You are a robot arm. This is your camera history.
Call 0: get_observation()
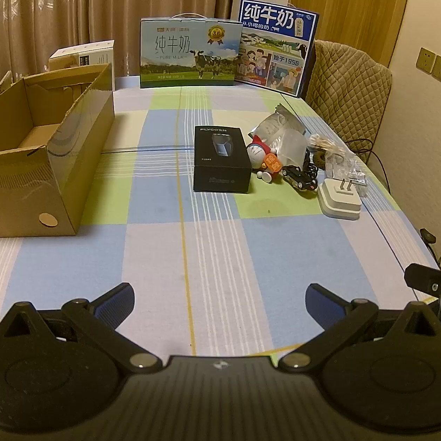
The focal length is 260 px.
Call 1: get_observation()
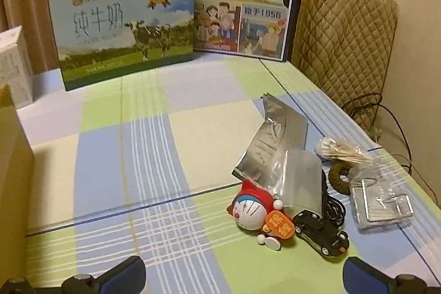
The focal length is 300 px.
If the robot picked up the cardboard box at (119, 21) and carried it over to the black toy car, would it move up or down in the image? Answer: down
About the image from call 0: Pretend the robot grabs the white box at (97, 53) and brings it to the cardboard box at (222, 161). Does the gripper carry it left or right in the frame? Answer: right
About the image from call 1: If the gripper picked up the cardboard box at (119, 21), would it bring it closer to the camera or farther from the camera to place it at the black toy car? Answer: closer
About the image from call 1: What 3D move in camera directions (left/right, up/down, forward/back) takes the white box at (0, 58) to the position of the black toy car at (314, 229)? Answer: right: 19.5 inches, down: 10.5 inches, back: 2.0 inches
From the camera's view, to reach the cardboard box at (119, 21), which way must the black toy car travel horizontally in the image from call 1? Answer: left
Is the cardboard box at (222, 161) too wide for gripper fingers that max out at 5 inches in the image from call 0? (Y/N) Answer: N
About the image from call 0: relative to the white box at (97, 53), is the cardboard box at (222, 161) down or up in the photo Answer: down
